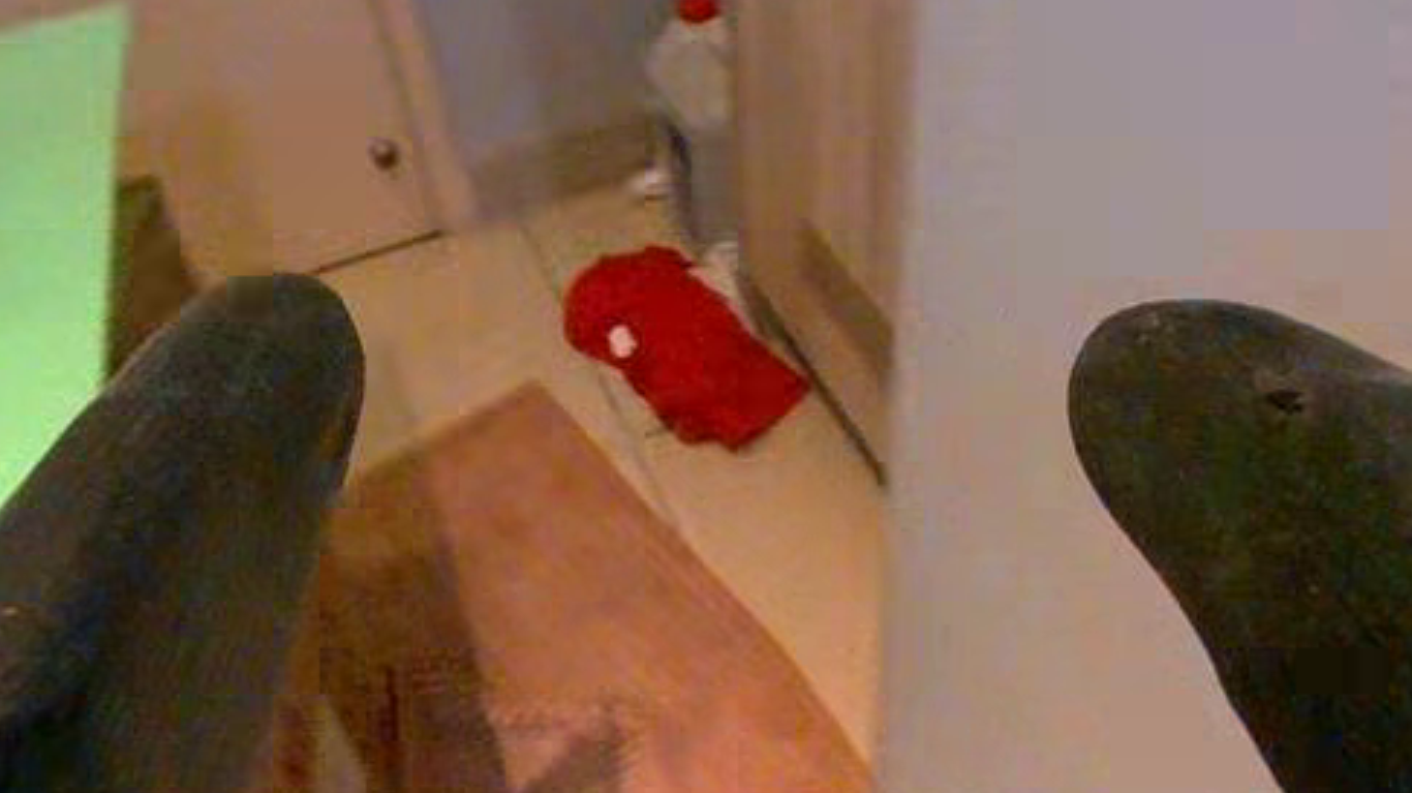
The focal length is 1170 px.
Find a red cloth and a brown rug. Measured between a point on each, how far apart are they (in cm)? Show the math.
Red cloth: pixel (707, 376), depth ≈ 104.6 cm
Brown rug: pixel (602, 768), depth ≈ 85.3 cm
Difference in the image plane ≈ 28.1 cm
Depth difference = 104.6 − 85.3 = 19.3 cm
Total distance = √(difference in the image plane² + depth difference²) = √(28.1² + 19.3²) = 34.1 cm
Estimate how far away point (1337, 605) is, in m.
0.072
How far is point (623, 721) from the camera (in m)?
0.873
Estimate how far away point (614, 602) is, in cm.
93.8
